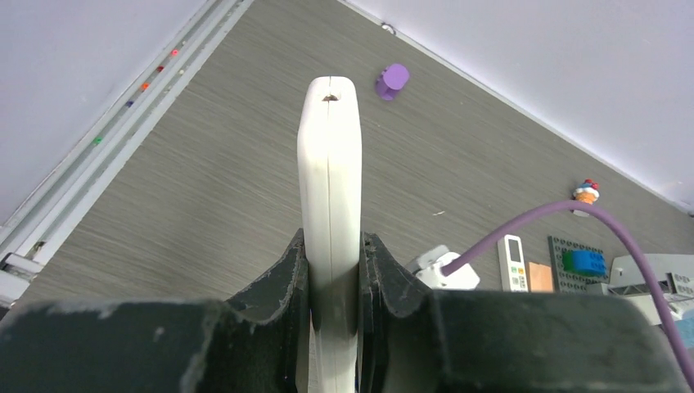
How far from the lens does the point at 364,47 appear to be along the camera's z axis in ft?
2.164

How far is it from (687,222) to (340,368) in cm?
107.9

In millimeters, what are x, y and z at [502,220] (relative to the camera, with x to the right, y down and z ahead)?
(276, 41, 623)

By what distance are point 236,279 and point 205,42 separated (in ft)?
1.227

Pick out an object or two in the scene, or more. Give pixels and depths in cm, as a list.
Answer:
- long white remote control (331,155): 8.7 cm

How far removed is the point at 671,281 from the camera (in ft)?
1.663

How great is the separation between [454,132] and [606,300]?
664 mm

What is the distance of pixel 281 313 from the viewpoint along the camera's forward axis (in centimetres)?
6.9

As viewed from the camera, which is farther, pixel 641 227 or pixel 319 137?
pixel 641 227

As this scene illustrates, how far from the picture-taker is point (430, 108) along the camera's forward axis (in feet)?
2.174

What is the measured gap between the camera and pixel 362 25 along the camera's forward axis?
26.74 inches

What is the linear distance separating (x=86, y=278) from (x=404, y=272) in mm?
404

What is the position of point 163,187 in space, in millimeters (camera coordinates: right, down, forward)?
(-227, -13, 435)

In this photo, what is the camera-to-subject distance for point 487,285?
0.558 m

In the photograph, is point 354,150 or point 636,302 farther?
point 636,302

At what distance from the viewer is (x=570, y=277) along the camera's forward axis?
617 millimetres

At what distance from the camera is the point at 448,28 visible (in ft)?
2.275

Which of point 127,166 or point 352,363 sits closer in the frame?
point 352,363
